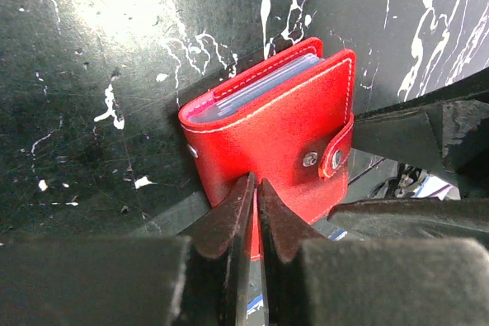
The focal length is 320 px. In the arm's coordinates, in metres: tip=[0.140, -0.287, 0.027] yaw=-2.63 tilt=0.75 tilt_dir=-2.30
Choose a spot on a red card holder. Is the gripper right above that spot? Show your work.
Red card holder: at (290, 135)
Going straight down, the gripper lands at: (234, 166)
Error right in the picture ≈ 0.015 m
Error up in the picture ≈ 0.023 m
Picture right, in the arm's axes = (cos(yaw), sin(yaw)) = (cos(-2.63), sin(-2.63)) = (-0.872, -0.490)
Picture up, in the arm's axes = (-sin(yaw), cos(yaw)) = (0.490, -0.872)
Move = error right * picture right + error up * picture up = 0.015 * (-0.872, -0.490) + 0.023 * (0.490, -0.872) = (-0.002, -0.027) m
Target = tip + move = (0.140, -0.287) + (-0.002, -0.027) = (0.138, -0.314) m
Distance to move = sqrt((-0.002)^2 + (-0.027)^2) = 0.027 m
Lined up (within 0.02 m)? 0.027 >= 0.02, so no
